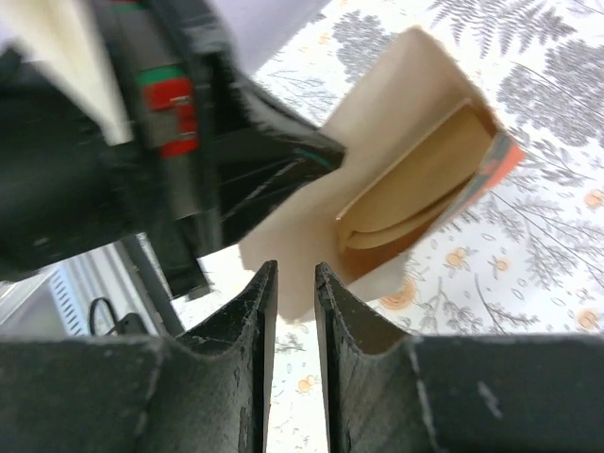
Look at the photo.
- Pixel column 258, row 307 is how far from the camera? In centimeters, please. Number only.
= 9.8
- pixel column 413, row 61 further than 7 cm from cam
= Yep.
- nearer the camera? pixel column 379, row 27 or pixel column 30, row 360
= pixel column 30, row 360
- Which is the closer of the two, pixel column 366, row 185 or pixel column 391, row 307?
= pixel column 366, row 185
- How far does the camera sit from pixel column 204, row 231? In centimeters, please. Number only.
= 13.5
